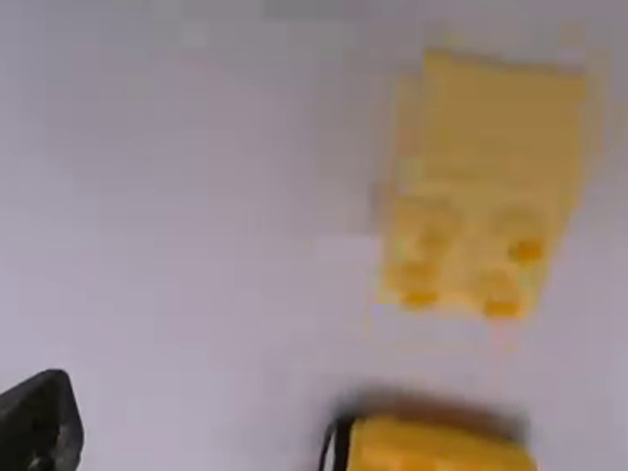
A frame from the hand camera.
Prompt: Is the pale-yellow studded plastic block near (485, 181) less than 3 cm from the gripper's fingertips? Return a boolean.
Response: false

